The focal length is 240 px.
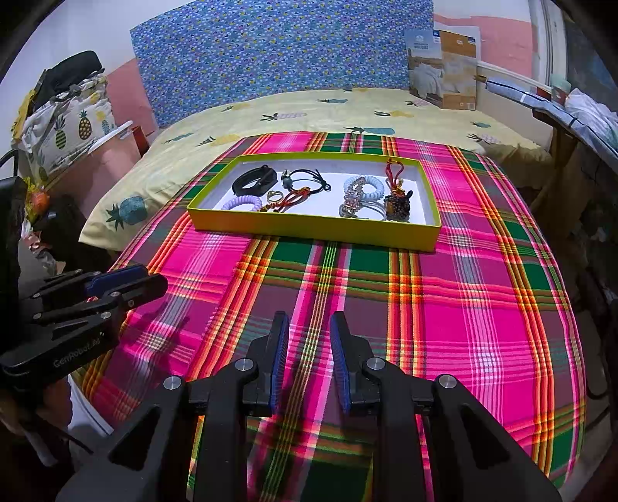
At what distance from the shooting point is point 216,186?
0.306 meters

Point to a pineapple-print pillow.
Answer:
(70, 131)

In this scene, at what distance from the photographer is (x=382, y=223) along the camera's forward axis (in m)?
0.203

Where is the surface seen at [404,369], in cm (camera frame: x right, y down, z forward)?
(6.8, 7.7, 14.5)

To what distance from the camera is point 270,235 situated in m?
0.254

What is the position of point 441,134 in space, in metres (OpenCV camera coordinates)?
(0.467, -0.434, 0.651)

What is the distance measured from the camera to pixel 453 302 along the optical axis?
176mm

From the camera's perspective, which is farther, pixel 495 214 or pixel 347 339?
pixel 495 214

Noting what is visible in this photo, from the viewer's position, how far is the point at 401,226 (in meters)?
0.200

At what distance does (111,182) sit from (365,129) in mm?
1074

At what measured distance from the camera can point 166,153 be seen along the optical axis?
735 mm

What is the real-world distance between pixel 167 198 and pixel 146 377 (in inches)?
21.77

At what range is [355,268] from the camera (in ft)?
0.701

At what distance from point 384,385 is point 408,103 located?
4.663ft

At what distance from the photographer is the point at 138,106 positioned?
978mm

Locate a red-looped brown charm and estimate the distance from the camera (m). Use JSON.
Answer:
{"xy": [398, 201], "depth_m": 0.239}

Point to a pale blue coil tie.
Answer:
[365,185]

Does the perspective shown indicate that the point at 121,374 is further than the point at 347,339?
Yes

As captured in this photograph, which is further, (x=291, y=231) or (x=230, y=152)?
(x=230, y=152)

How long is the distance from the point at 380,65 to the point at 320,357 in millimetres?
1704
